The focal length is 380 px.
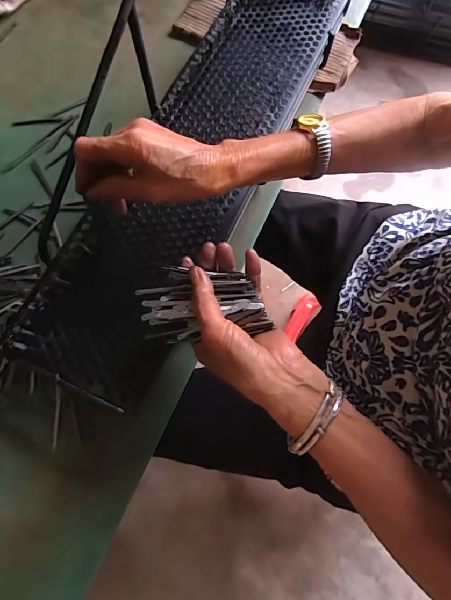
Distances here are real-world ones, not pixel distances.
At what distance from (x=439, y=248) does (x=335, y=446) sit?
0.807 ft

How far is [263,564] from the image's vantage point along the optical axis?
921 mm

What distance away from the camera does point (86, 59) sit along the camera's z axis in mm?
530

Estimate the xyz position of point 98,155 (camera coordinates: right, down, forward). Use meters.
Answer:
(-0.102, -0.118, 0.299)

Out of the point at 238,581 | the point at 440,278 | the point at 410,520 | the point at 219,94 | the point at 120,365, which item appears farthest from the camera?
the point at 238,581

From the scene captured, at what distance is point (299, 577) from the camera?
922 millimetres

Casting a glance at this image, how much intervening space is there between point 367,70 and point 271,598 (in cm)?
156.0

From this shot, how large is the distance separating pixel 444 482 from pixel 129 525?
0.760 metres

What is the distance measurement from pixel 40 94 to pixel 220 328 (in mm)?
449

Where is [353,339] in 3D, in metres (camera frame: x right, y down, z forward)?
(0.142, 0.041, 0.424)

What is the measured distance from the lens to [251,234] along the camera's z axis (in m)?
0.460

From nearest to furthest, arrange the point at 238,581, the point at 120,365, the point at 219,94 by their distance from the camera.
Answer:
the point at 120,365 < the point at 219,94 < the point at 238,581

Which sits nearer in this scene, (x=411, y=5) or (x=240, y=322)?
(x=240, y=322)

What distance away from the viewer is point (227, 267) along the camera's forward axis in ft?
1.171

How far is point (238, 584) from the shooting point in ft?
2.987

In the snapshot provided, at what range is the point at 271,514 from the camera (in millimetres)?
972

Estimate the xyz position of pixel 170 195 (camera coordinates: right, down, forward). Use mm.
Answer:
(-46, -91, 317)

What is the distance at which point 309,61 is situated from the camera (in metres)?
0.454

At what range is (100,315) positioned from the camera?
0.390 metres

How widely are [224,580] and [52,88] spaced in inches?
39.95

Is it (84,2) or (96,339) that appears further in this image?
(84,2)

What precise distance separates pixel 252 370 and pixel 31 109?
1.546 feet
